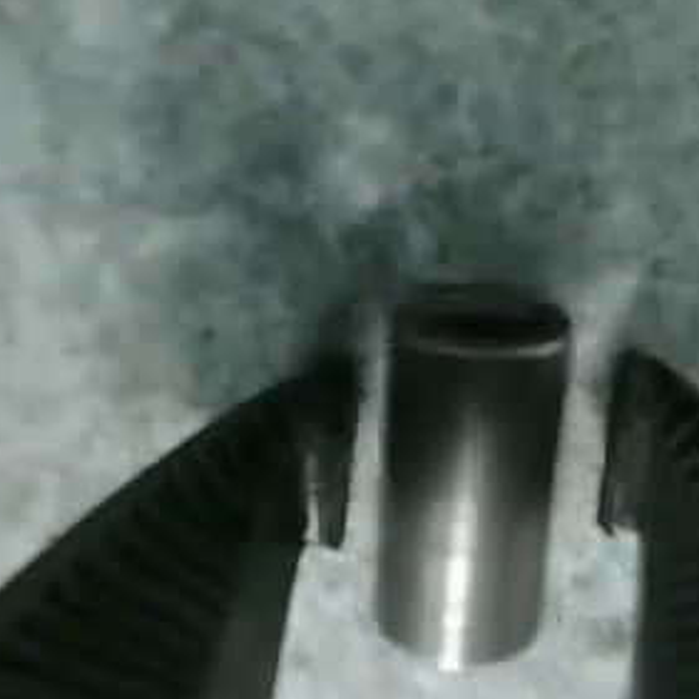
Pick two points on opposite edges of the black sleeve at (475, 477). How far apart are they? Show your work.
Real span ≈ 2.0 cm
Opposite edges: (383, 474), (552, 481)
Apparent span = sqrt((552 - 383)^2 + (481 - 474)^2) = 169 px
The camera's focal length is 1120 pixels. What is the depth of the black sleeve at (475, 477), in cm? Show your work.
Distance = focal length * real span / apparent span = 1120 * 2.0 / 169 = 13.3 cm
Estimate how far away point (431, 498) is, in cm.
12.9
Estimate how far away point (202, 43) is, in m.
0.13
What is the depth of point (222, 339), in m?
0.14
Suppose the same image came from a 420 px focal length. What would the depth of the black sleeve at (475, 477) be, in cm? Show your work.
Distance = focal length * real span / apparent span = 420 * 2.0 / 169 = 5.0 cm
